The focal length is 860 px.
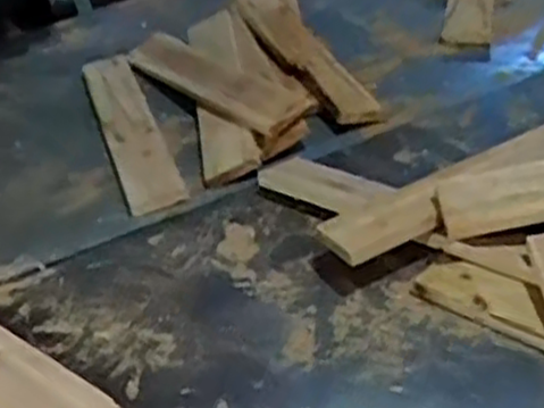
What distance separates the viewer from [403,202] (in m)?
1.08

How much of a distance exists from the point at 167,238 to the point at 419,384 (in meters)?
0.44

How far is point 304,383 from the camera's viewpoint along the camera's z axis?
925 millimetres

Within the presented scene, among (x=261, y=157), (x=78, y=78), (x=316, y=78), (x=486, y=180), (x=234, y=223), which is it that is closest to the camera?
(x=486, y=180)

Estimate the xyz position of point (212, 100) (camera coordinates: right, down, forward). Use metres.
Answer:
(-0.098, -0.171, 1.449)

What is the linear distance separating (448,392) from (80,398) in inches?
15.79

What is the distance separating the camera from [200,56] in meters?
1.54

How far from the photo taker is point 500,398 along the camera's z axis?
0.86 metres

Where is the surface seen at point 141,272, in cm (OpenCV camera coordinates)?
(-17.2, 9.0, 113.9)

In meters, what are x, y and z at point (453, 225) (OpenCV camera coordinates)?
(0.219, 0.026, 1.030)

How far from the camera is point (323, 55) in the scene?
1.52m

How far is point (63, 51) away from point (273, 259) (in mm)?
952

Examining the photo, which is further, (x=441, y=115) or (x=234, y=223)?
(x=441, y=115)

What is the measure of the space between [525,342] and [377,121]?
56.3 cm

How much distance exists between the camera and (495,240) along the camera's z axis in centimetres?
101.2

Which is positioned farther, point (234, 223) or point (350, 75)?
point (350, 75)

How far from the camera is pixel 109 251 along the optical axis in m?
1.18

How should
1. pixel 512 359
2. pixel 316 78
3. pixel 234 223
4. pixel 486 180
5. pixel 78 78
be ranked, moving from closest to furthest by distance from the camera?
1. pixel 512 359
2. pixel 486 180
3. pixel 234 223
4. pixel 316 78
5. pixel 78 78

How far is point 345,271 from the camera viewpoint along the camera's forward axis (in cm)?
106.1

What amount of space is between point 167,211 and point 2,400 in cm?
36.8

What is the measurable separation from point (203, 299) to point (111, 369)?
0.15 metres

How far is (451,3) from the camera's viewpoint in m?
1.71

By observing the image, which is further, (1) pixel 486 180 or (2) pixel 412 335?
(1) pixel 486 180
